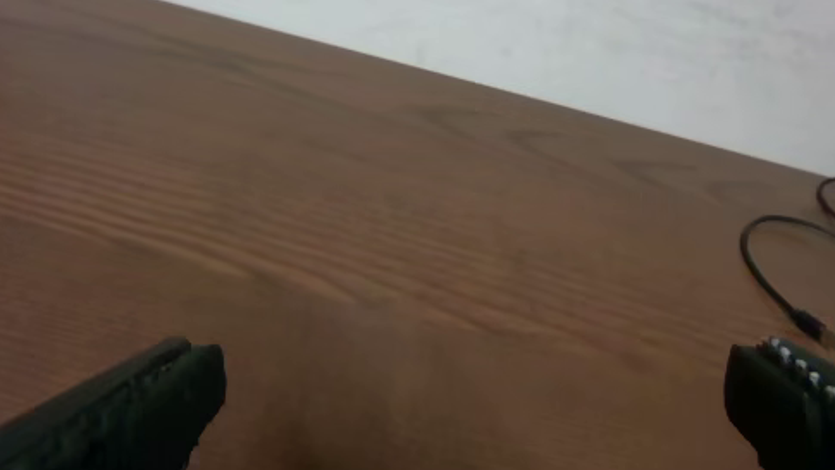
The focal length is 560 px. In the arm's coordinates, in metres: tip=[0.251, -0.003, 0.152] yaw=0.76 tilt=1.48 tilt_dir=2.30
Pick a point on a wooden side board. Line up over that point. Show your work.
Wooden side board: pixel (446, 252)
Going straight down, the gripper lands: below the image
Offset right in the image ≈ 0.022 m
Offset up in the image ≈ 0.228 m
Image right, in the arm's axes = (cos(yaw), sin(yaw)) = (cos(0.76), sin(0.76)) = (0.725, 0.689)
Image up, in the arm's axes = (-sin(yaw), cos(yaw)) = (-0.689, 0.725)
Move = offset right × image right + offset up × image up = 0.022 × (0.725, 0.689) + 0.228 × (-0.689, 0.725) = (-0.141, 0.180) m
New position = tip + move = (0.251, -0.003) + (-0.141, 0.180) = (0.110, 0.177) m
Length of the move = √((-0.141)² + 0.180²) = 0.229 m
Lined up before the move (within 0.02 m)? 0.229 ≥ 0.02, so no
